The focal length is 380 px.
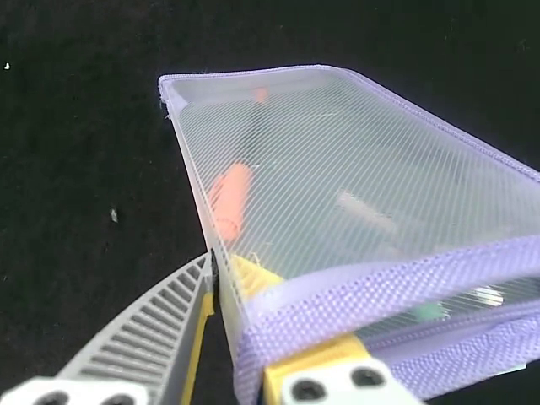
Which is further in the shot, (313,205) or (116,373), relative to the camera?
(313,205)

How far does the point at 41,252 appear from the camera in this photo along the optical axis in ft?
0.782

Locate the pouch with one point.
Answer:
[354, 193]

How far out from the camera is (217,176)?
200 millimetres

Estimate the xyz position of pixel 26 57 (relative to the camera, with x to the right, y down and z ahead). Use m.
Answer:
(-0.148, -0.089, 0.244)

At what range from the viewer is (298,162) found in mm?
220

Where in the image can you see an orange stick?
[230,198]

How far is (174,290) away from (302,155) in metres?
0.136

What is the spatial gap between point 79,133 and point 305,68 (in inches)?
6.38

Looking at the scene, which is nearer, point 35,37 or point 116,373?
point 116,373

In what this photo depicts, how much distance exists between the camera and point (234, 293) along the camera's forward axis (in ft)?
0.335

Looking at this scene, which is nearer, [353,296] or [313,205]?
[353,296]

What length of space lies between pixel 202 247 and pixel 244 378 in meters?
0.171

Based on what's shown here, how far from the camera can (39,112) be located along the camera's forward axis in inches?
9.53

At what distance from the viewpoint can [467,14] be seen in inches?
11.91

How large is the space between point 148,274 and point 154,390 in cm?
17.9

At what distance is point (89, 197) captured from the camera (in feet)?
0.797

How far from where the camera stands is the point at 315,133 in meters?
0.242

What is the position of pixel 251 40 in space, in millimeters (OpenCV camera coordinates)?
(-6, -111, 272)
